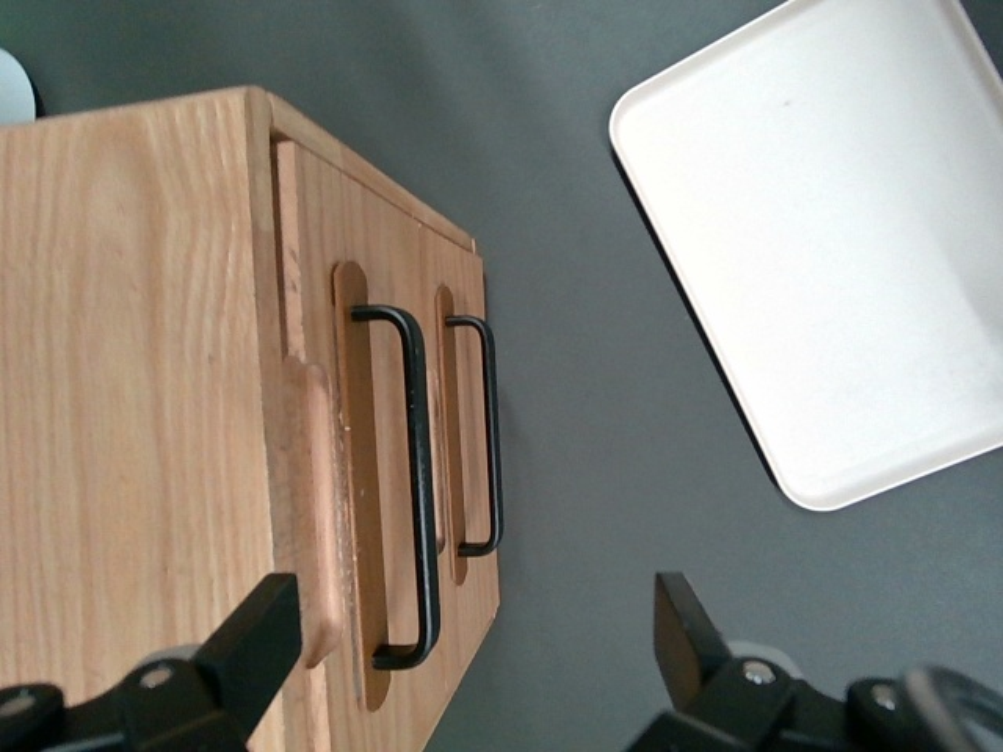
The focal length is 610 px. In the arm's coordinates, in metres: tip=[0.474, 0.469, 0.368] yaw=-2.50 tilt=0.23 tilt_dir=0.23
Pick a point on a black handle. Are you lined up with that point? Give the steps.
Black handle: pixel (467, 549)
Where the gripper would land: (595, 419)
Gap right in the image ≈ -0.079 m
Gap up in the image ≈ -0.077 m
Image right, in the arm's axes = (cos(yaw), sin(yaw)) = (cos(-2.50), sin(-2.50)) = (-0.801, -0.598)
Image up, in the arm's axes = (-sin(yaw), cos(yaw)) = (0.598, -0.801)
Move = gap right · image right + gap up · image up = -0.079 · (-0.801, -0.598) + (-0.077) · (0.598, -0.801) = (0.017, 0.109) m
Goal = tip + move = (0.474, 0.469) + (0.017, 0.109) = (0.491, 0.578) m
Distance to move = √(0.017² + 0.109²) = 0.110 m
Lined up (within 0.02 m)? 0.110 ≥ 0.02, so no
